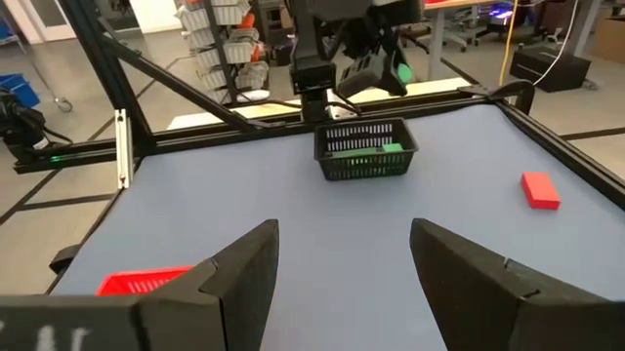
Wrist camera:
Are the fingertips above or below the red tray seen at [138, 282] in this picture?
In the picture, the fingertips are above the red tray seen at [138, 282].
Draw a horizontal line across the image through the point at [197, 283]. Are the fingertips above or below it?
In the image, the fingertips are above the point at [197, 283].
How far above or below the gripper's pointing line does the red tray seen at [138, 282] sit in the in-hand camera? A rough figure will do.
Just 16 centimetres down.
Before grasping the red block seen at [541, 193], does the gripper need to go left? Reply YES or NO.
NO
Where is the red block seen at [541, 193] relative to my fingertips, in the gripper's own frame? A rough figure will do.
In the gripper frame, the offset from the fingertips to the red block seen at [541, 193] is 28 centimetres right, 10 centimetres down and 27 centimetres forward.
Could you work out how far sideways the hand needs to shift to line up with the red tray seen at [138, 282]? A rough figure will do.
Roughly 19 centimetres left for the red tray seen at [138, 282].
